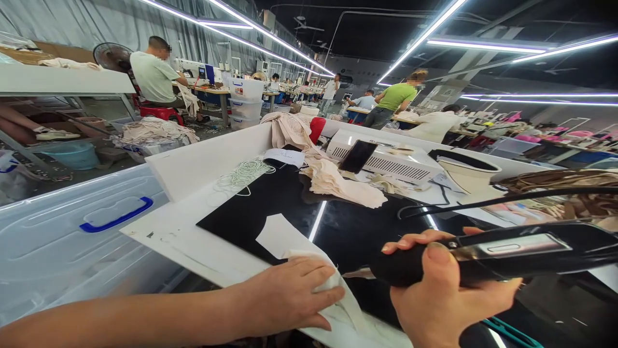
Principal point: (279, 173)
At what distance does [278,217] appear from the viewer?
1.059ft

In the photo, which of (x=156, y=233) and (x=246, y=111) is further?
(x=246, y=111)

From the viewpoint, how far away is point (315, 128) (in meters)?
0.675

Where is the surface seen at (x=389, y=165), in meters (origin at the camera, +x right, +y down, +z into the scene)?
(0.422, -0.042, 0.572)

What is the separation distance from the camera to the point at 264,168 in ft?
1.611

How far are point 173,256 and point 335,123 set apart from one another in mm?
879

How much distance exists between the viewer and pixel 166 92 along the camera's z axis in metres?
1.722

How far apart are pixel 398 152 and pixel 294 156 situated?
0.398 meters

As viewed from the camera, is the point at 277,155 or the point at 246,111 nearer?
the point at 277,155

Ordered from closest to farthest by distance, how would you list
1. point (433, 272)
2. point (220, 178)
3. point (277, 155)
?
point (433, 272), point (220, 178), point (277, 155)

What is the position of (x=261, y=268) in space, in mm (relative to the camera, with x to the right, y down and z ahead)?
(-30, 205, 244)

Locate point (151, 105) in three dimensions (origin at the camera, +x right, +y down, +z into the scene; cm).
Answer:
(-181.5, -129.3, 212.9)

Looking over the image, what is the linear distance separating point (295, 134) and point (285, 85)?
14.746 ft

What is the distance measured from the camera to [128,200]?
43.9 centimetres

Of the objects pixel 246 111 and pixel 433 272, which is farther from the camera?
pixel 246 111

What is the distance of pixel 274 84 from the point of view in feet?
10.227

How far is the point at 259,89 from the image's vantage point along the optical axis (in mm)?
2299

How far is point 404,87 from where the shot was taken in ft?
6.090

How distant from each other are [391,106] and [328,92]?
2.954 m

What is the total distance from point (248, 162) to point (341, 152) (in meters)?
0.380

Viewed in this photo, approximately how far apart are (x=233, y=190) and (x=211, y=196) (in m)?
0.054

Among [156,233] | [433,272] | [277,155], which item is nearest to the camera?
[433,272]

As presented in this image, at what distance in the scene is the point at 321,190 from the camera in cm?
41.7
